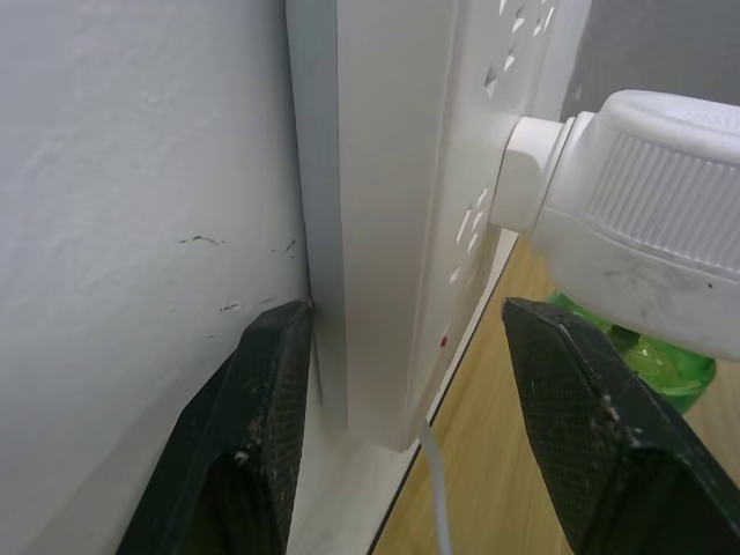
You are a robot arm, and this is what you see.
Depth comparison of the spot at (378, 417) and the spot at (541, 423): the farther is the spot at (378, 417).
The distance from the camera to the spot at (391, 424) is 0.114 m.
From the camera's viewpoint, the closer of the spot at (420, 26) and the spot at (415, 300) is the spot at (420, 26).
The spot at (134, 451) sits 0.074 m from the camera.
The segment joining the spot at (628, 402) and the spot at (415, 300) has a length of 0.046 m.
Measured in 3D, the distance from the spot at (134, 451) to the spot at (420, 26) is 0.079 m.
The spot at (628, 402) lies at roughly 0.061 m from the camera.
